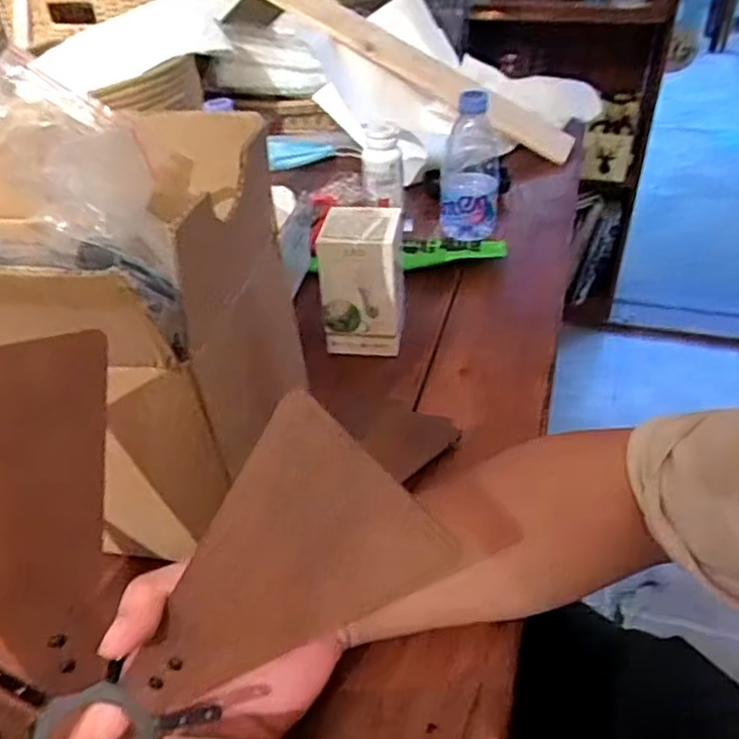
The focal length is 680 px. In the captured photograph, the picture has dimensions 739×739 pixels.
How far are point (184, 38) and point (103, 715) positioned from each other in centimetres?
85.8

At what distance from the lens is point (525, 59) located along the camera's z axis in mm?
1497

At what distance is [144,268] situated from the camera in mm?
365

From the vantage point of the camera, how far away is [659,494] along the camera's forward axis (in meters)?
0.388

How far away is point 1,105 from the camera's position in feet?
1.339

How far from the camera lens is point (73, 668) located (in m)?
0.314

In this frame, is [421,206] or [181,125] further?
[421,206]

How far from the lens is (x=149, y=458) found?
1.283ft

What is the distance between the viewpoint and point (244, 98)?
96.4cm

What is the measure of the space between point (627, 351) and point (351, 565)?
5.063 ft

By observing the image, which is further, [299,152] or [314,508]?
[299,152]

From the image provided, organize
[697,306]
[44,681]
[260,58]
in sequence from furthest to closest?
[697,306]
[260,58]
[44,681]

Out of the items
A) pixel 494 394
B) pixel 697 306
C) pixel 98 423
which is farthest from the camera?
pixel 697 306

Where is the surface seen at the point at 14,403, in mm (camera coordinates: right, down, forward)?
(-138, 13, 263)

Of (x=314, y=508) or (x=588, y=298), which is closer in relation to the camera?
(x=314, y=508)

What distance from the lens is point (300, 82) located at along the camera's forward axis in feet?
3.073

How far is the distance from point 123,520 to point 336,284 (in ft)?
0.861

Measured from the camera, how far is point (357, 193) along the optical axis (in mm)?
883

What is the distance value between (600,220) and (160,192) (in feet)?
4.414

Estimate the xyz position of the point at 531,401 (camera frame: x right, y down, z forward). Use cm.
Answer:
(13.6, 2.7, 57.1)

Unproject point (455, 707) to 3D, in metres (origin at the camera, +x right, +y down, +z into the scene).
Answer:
(0.049, 0.190, 0.381)

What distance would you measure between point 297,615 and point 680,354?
1.622m

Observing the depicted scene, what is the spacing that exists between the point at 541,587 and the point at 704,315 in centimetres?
168.0
